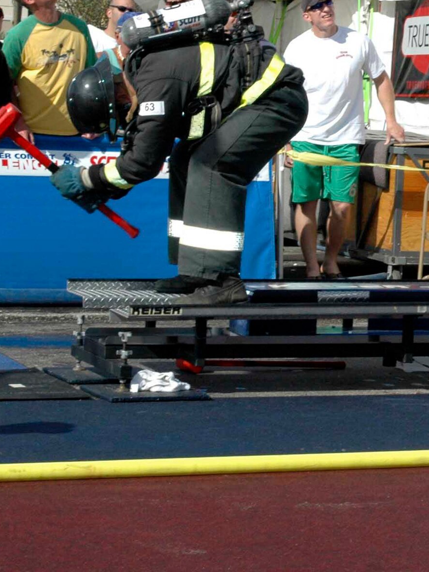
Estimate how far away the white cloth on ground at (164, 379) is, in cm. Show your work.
Opposite edges: (129, 386), (190, 385)
Actual span: about 30.1 cm
Span in pixels = sqrt((190 - 129)^2 + (386 - 385)^2) = 61 px
Focal length: about 2780 px
Depth = focal length * actual span / span in pixels = 2780 * 30.1 / 61 = 1371.8 cm
